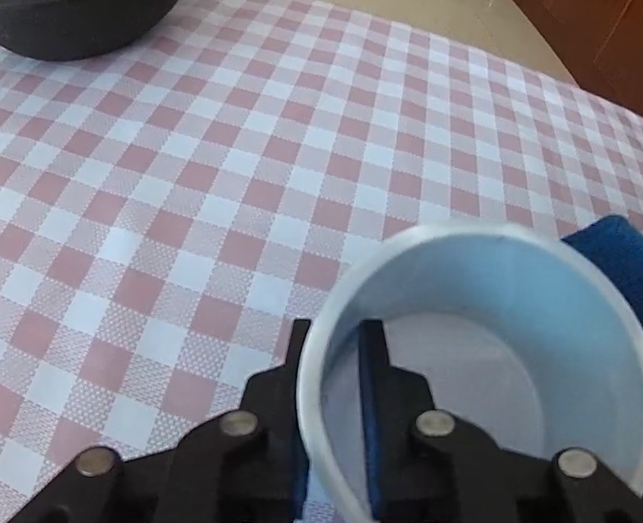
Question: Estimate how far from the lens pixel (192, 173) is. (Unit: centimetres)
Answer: 18.4 cm

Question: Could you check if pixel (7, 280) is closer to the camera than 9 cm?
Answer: Nope

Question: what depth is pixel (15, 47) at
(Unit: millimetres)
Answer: 184 mm

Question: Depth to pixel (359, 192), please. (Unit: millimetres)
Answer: 195 mm

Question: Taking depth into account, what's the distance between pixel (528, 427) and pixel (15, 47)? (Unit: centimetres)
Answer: 27.5 cm

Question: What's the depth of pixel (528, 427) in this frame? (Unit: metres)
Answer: 0.113 m

